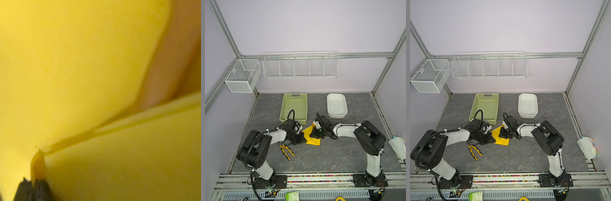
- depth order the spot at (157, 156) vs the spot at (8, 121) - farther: spot at (8, 121)
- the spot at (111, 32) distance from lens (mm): 66
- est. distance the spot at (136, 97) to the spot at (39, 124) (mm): 40
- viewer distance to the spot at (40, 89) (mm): 85
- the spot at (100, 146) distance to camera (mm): 77
